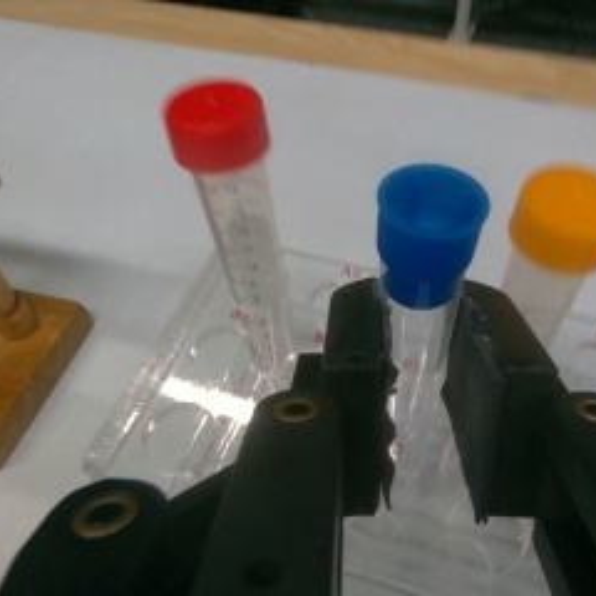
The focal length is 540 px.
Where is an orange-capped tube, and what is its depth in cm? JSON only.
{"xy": [559, 244], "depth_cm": 10.0}
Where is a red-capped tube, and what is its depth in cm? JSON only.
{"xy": [232, 187], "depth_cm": 11.9}
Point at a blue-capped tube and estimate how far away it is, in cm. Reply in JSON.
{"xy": [428, 266], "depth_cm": 6.8}
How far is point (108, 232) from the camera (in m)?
0.266
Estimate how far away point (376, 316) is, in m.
0.084
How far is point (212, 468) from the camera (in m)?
0.190
